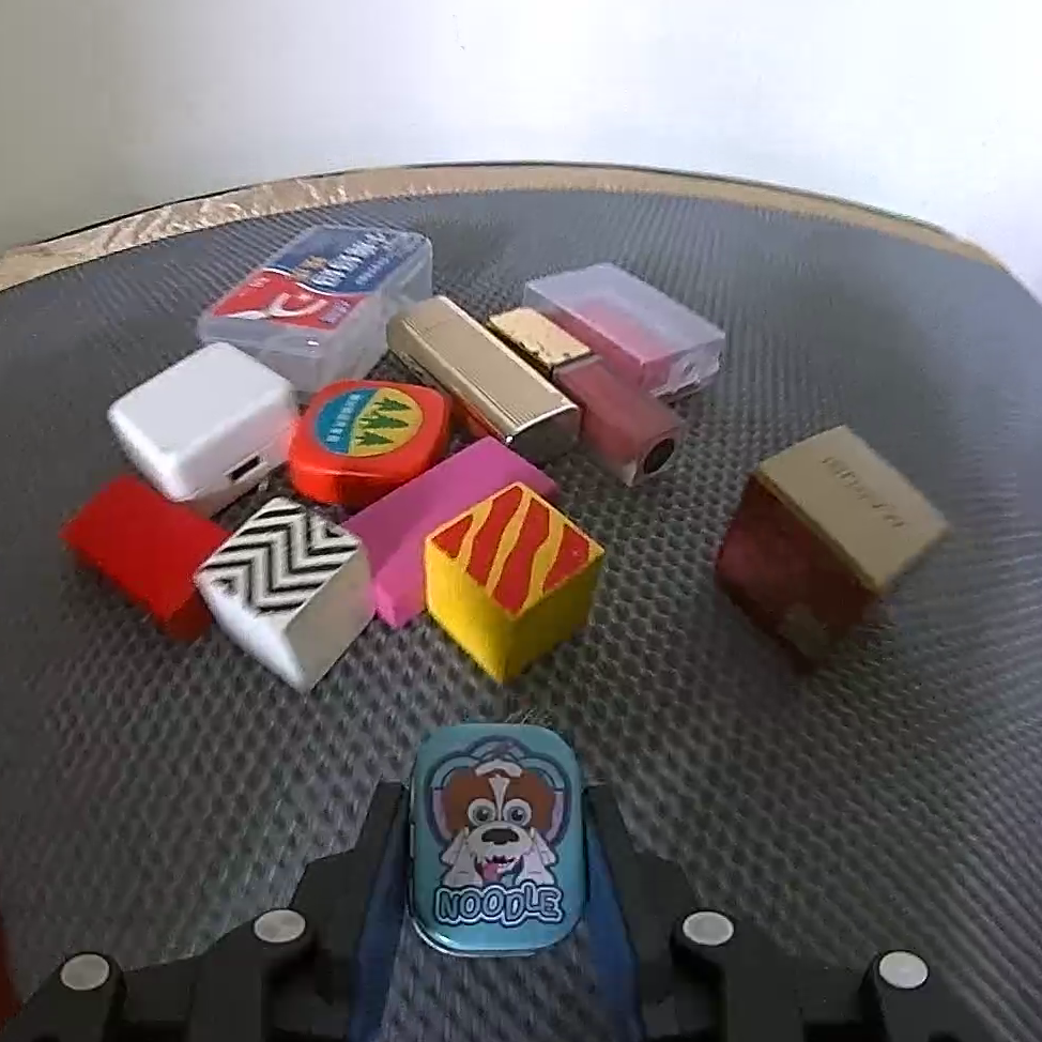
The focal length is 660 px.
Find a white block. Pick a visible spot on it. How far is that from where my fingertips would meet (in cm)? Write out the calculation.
Where the fingertips would meet: pixel (494, 791), depth ≈ 13.1 cm
White block: pixel (286, 585), depth ≈ 14.9 cm
Ahead = object depth - fingertip depth = 14.9 - 13.1 = 1.8 cm
Right of the fingertips ≈ -4.9 cm
Down from the fingertips ≈ -4.3 cm
Straight-line distance = √(ahead² + right² + down²) = √(1.8² + (-4.9)² + (-4.3)²) = 6.8 cm
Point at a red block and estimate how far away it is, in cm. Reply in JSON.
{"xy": [137, 537], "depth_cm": 17.3}
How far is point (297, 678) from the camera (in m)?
0.16
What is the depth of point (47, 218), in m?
0.34
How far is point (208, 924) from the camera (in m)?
0.13
